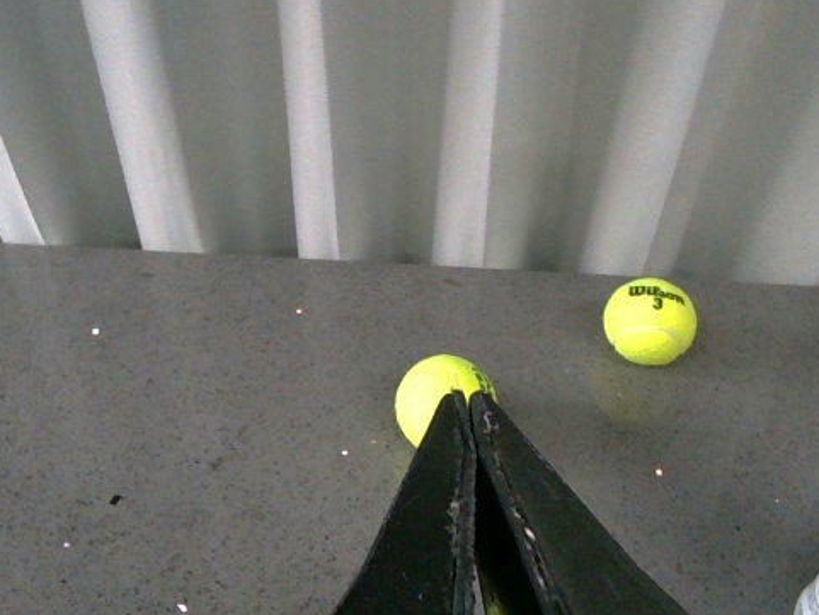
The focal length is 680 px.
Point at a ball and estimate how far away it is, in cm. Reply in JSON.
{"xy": [651, 321], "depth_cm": 51.3}
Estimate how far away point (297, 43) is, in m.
0.532
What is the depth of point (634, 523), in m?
0.424
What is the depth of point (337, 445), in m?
0.466
